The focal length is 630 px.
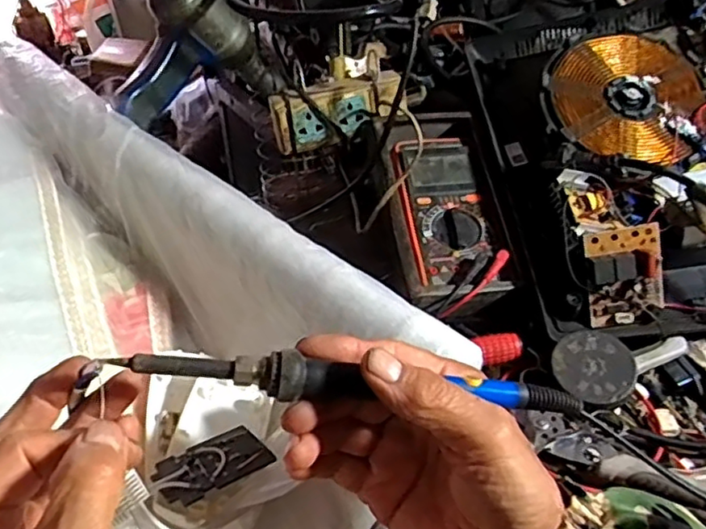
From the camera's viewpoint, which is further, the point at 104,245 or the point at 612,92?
the point at 612,92

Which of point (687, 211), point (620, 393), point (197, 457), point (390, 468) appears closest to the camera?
point (390, 468)

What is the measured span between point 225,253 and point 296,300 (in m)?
0.065

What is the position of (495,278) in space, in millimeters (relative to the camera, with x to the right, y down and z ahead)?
(120, 12, 536)

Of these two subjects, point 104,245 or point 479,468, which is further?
point 104,245

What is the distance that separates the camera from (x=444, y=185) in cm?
59.1

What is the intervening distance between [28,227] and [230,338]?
17.4cm

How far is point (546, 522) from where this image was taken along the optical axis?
0.269m

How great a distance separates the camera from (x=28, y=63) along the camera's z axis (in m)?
0.605

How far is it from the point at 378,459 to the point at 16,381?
222 mm

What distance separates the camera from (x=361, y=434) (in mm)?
314

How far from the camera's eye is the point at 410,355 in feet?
0.988

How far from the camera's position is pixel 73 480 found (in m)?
0.223

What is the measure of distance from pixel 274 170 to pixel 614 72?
1.172ft

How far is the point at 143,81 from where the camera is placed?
54.0cm

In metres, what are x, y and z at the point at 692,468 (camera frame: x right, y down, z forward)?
(0.233, 0.140, 0.434)

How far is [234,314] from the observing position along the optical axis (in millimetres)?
445

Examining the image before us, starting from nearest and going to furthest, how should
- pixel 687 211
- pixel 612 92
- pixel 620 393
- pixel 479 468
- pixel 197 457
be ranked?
1. pixel 479 468
2. pixel 197 457
3. pixel 620 393
4. pixel 687 211
5. pixel 612 92

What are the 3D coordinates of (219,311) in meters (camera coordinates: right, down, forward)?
(-0.095, 0.034, 0.452)

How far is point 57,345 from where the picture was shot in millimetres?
409

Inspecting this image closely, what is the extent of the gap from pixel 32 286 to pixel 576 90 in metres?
0.487

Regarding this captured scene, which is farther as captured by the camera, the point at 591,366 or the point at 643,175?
the point at 643,175

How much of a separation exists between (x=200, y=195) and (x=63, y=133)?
0.168m
